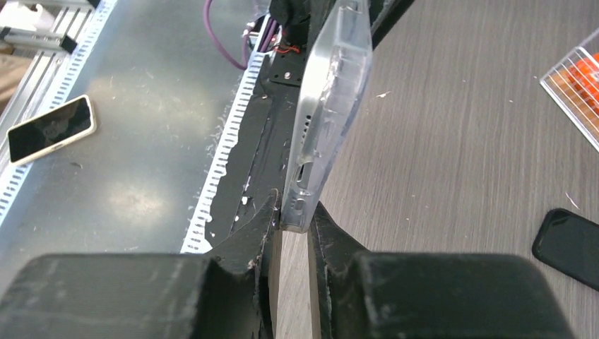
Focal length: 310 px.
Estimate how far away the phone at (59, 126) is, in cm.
56.5
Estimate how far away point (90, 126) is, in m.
0.538
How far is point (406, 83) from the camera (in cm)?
48.9
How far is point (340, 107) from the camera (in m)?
0.092
